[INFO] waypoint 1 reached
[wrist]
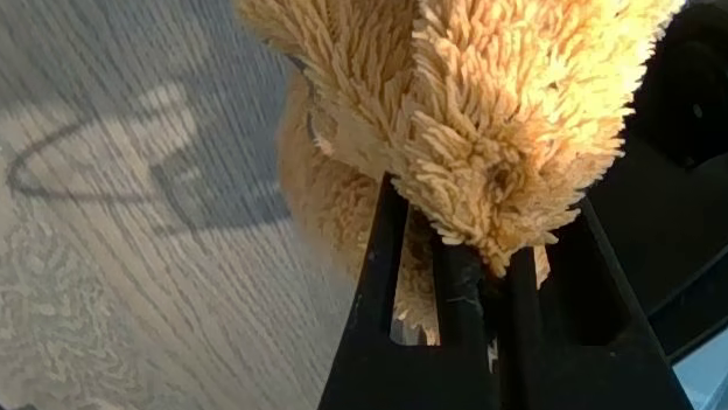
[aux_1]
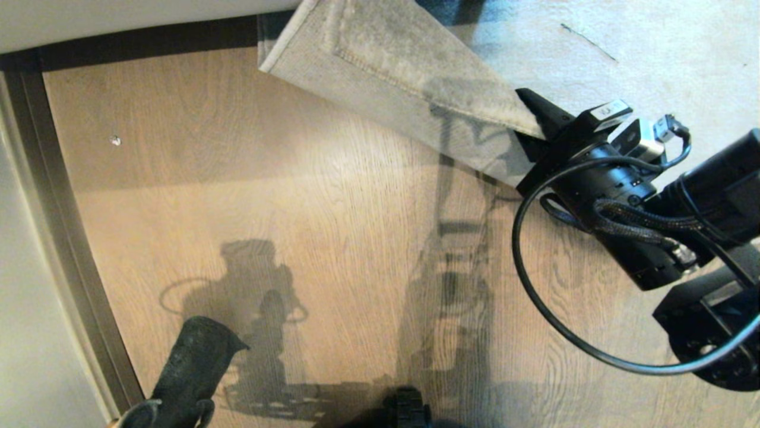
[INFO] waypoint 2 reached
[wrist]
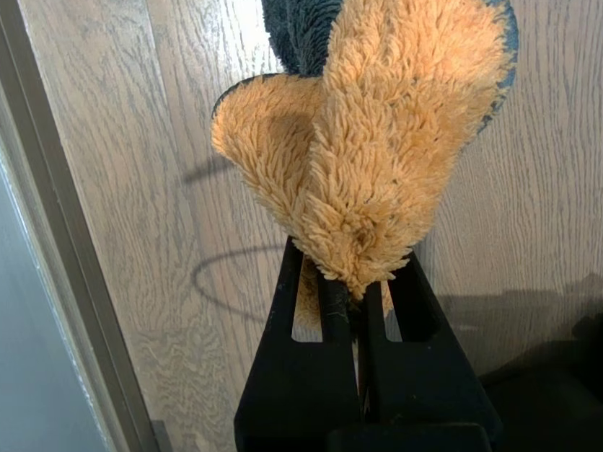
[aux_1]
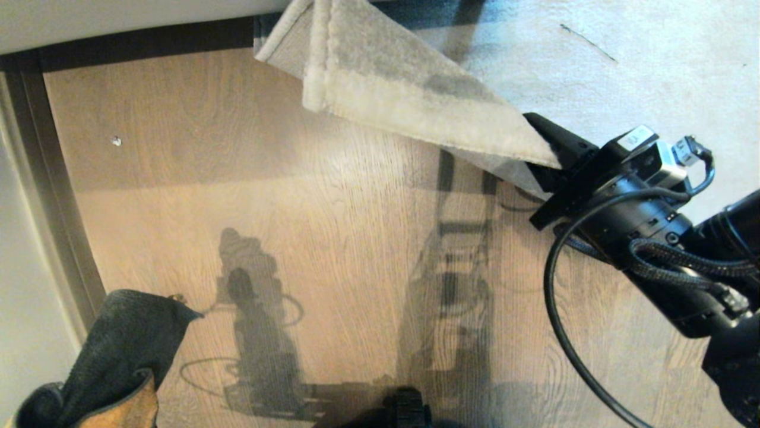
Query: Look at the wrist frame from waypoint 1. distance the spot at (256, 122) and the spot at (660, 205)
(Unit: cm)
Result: About 25.8 centimetres, straight-line.
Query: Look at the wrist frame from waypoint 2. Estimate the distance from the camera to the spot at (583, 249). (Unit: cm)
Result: That's 50.3 centimetres.
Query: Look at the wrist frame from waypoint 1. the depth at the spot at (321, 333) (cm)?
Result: 66.2 centimetres or so.
